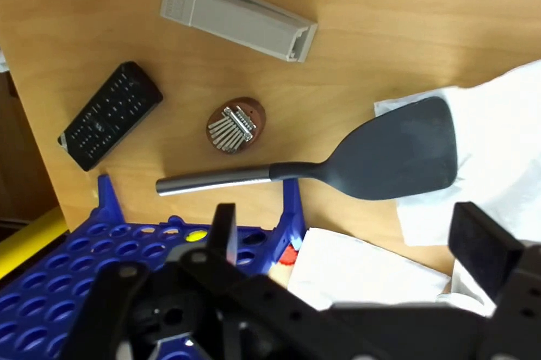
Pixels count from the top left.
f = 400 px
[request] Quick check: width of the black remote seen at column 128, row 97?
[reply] about 2.2 inches
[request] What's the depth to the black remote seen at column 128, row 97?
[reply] about 17.3 inches
